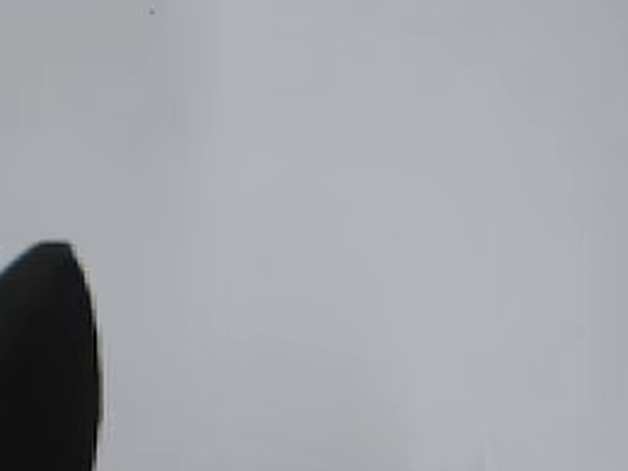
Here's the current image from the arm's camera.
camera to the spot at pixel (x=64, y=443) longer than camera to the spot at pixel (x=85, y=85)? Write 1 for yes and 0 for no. 0
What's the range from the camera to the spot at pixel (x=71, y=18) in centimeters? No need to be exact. 38cm.
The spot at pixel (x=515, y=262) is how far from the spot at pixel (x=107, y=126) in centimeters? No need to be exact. About 13cm apart.
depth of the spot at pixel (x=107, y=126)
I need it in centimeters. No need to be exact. That's 38cm.
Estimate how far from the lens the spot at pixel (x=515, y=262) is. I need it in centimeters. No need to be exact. Maybe 35cm.
